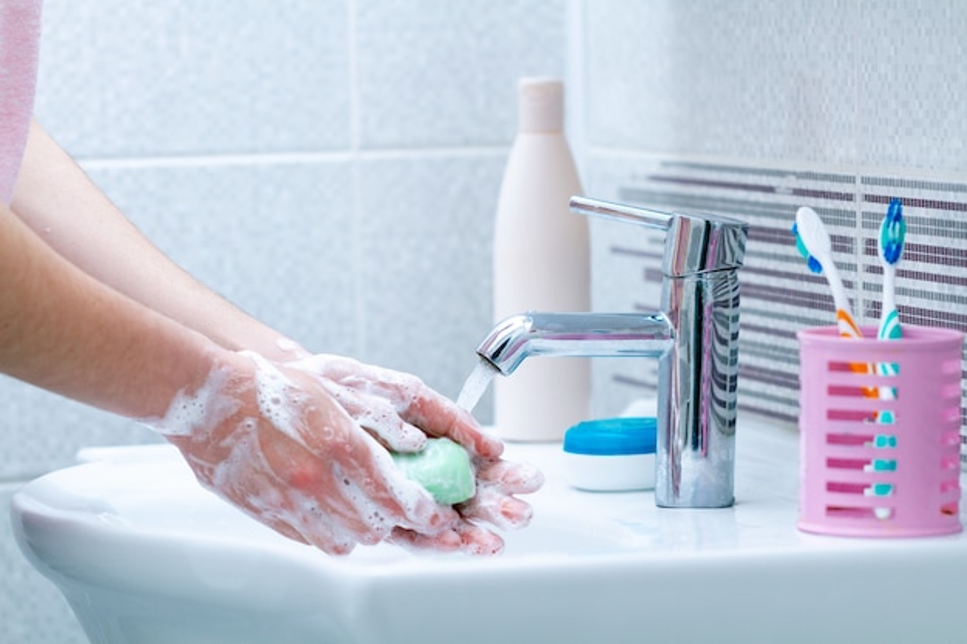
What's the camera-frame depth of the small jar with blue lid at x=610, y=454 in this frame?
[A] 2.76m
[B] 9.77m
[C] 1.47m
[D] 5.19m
[C] 1.47m
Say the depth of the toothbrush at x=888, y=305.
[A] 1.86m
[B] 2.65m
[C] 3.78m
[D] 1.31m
[D] 1.31m
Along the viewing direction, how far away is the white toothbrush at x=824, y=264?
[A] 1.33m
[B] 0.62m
[A] 1.33m
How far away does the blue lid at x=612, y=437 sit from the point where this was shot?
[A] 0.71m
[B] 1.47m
[B] 1.47m
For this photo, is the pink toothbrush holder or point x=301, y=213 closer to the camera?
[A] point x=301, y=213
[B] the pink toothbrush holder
[B] the pink toothbrush holder
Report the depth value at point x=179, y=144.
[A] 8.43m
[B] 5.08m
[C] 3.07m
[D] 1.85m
[D] 1.85m
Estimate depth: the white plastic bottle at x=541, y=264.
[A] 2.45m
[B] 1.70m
[B] 1.70m
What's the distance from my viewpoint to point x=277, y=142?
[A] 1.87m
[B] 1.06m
[A] 1.87m
